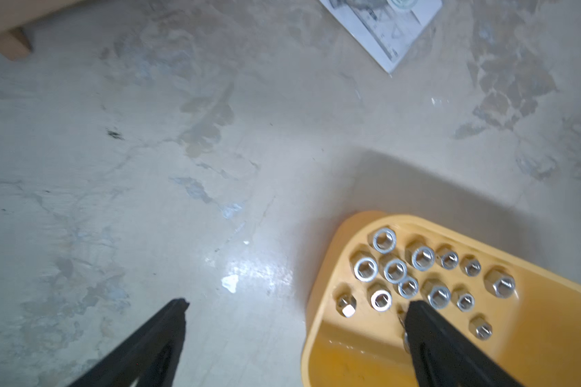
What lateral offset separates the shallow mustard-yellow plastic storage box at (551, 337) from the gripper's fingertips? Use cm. About 24.5 centimeters to the right.
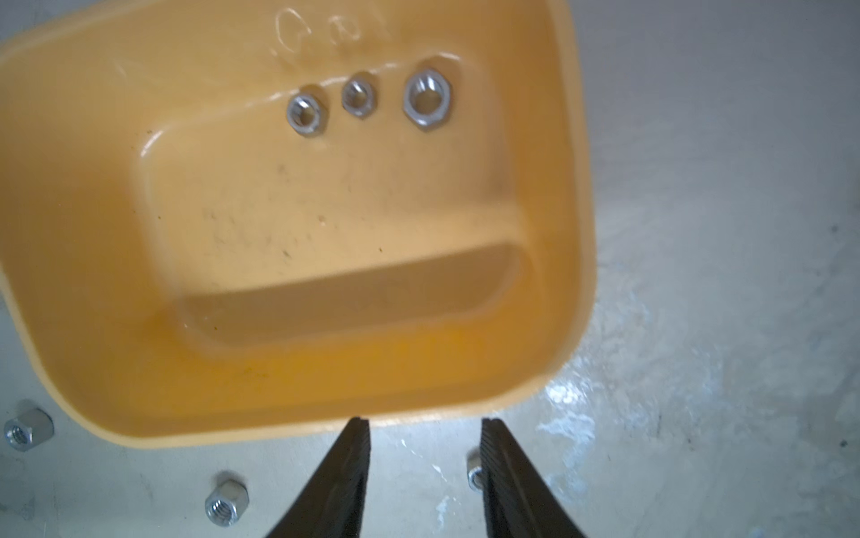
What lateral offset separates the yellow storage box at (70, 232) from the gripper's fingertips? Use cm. About 18.2 centimeters to the left.
